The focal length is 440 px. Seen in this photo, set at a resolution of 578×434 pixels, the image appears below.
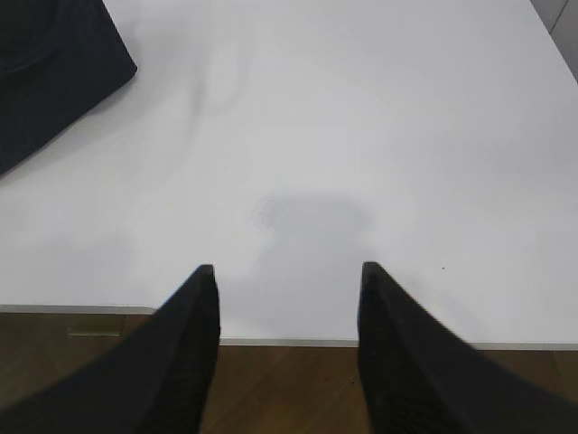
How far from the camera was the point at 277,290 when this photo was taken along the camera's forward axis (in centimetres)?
36.4

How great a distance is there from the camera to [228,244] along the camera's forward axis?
1.272ft

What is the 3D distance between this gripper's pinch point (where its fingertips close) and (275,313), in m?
0.240

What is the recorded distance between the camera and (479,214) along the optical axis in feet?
1.348

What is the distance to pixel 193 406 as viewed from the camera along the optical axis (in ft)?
0.310

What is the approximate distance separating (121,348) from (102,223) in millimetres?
345

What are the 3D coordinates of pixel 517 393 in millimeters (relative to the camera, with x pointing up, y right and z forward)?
(-28, 33, 65)

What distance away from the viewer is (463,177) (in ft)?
1.431

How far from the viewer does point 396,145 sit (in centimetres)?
46.0

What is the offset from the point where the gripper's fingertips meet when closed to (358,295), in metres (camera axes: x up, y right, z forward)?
(-0.052, 0.056, 0.242)

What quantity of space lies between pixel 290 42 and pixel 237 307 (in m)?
0.352

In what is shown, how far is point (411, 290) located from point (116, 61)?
381mm

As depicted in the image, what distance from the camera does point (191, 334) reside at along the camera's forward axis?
0.301ft

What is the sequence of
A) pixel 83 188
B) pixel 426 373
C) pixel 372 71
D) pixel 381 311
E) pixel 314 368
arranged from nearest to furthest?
pixel 426 373 < pixel 381 311 < pixel 83 188 < pixel 372 71 < pixel 314 368

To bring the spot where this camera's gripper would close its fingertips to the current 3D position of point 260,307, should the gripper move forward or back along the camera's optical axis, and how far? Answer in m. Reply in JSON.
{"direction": "forward", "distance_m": 0.234}

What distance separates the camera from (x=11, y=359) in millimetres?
1063

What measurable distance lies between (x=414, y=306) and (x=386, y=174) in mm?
352

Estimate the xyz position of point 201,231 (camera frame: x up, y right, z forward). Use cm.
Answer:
(-2.8, -7.9, 39.4)

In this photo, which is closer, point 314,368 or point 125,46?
point 125,46

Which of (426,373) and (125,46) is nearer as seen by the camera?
(426,373)

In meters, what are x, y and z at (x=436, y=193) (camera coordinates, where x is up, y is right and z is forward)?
(0.007, 0.139, 0.425)

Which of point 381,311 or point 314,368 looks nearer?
point 381,311

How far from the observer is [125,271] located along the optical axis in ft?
1.216

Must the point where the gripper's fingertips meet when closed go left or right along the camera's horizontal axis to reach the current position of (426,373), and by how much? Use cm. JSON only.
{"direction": "right", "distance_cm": 2.3}

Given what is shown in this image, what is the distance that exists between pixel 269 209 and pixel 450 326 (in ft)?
0.594

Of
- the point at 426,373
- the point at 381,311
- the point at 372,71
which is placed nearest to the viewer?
the point at 426,373

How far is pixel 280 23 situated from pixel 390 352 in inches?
21.96
